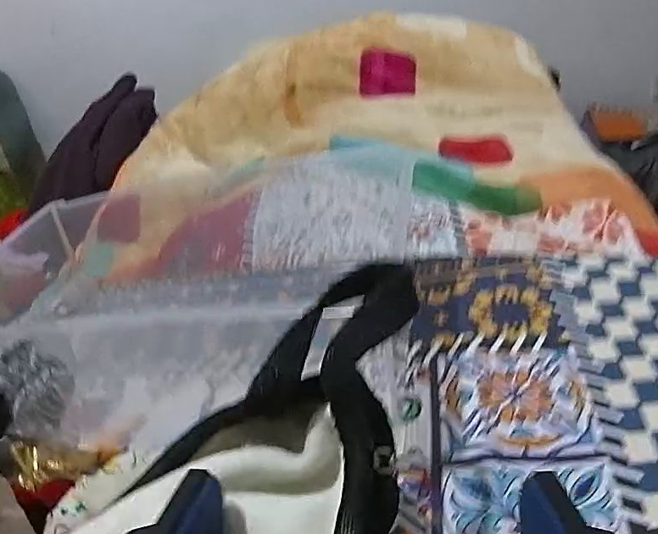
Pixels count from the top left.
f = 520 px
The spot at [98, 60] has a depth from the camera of 1.58m.
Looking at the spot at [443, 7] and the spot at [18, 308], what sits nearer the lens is the spot at [18, 308].
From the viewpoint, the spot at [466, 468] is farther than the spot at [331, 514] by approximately 0.06m.
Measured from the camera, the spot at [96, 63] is 1.58m away.
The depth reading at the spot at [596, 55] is 1.44m.
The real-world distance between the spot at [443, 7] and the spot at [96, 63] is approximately 1.13m.
